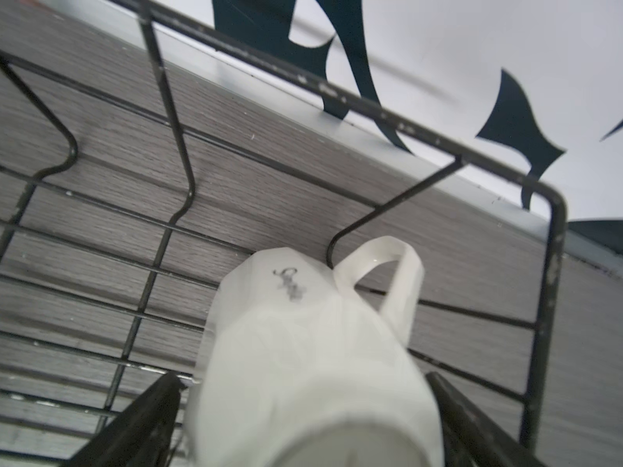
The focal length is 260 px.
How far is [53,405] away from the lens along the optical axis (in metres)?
0.149

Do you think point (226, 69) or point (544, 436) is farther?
point (544, 436)

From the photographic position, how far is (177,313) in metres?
0.173

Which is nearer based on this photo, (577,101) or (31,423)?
(31,423)

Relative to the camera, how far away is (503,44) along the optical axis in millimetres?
156

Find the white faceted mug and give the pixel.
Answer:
(289,315)

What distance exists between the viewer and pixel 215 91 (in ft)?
0.648

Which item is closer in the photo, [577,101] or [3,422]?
[3,422]

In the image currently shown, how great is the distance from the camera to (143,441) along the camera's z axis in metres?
0.072

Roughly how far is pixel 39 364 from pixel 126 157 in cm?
12.9

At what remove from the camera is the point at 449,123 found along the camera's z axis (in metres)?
0.218

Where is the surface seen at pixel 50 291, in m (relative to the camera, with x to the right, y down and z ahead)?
(-0.160, 0.033, 0.153)

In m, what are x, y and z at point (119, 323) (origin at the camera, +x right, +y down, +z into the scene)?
(-0.124, 0.054, 0.163)

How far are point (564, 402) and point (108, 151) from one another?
1.446ft

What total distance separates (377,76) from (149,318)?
22.5cm

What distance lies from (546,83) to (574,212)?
0.577 ft

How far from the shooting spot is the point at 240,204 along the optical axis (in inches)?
7.57

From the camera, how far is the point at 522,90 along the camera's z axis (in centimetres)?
17.7
